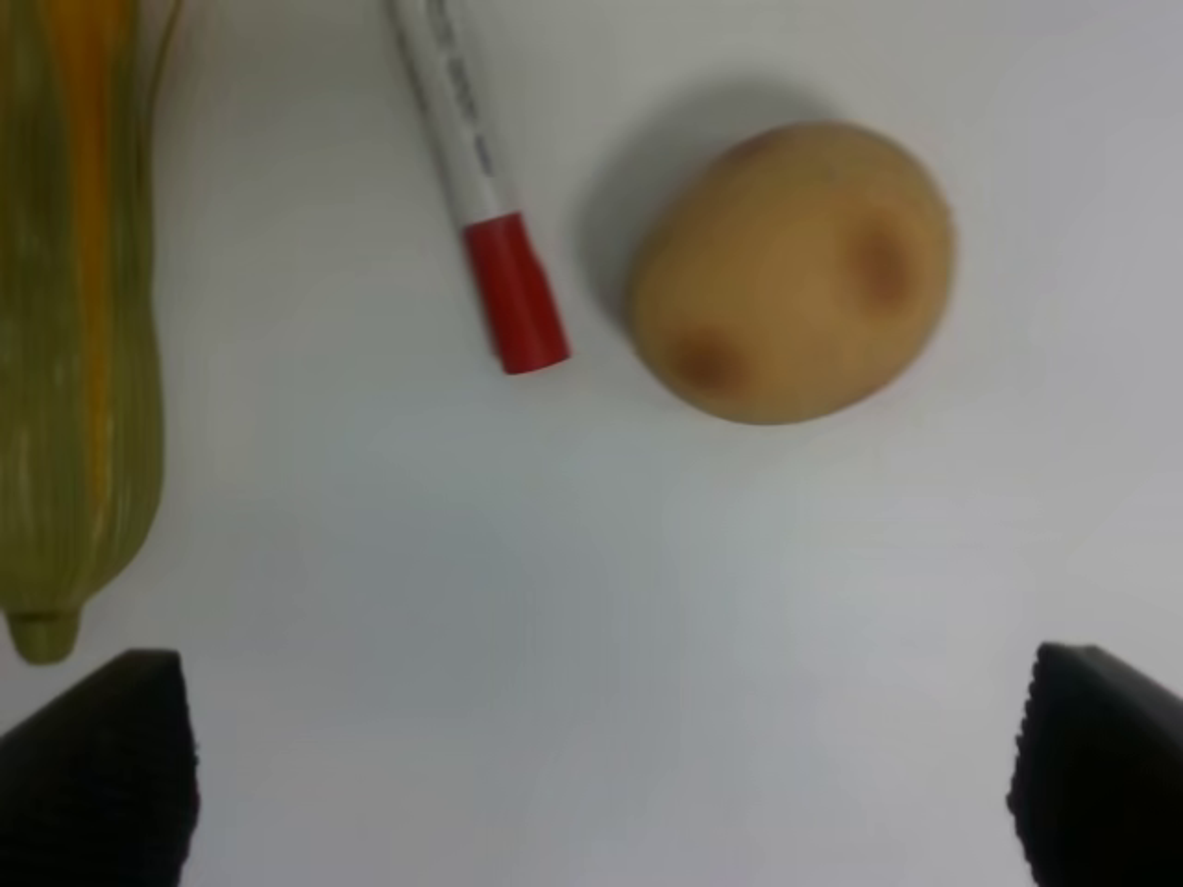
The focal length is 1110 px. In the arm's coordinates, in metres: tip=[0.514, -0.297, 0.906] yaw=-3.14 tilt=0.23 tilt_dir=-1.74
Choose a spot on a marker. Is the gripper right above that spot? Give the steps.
Marker: at (511, 278)
Going straight down, the gripper lands at: (578, 459)
Gap right in the image ~ -0.017 m
Gap up in the image ~ 0.047 m
Image right, in the arm's axes = (cos(yaw), sin(yaw)) = (cos(-3.14), sin(-3.14)) = (-1.000, -0.002)
Image up, in the arm's axes = (-sin(yaw), cos(yaw)) = (0.002, -1.000)
Move = gap right * image right + gap up * image up = -0.017 * (-1.000, -0.002) + 0.047 * (0.002, -1.000) = (0.017, -0.047) m
Target = tip + move = (0.514, -0.297) + (0.017, -0.047) = (0.531, -0.344) m
Distance to move = sqrt(0.017**2 + (-0.047)**2) = 0.050 m
Lined up (within 0.02 m)? 0.050 >= 0.02, so no
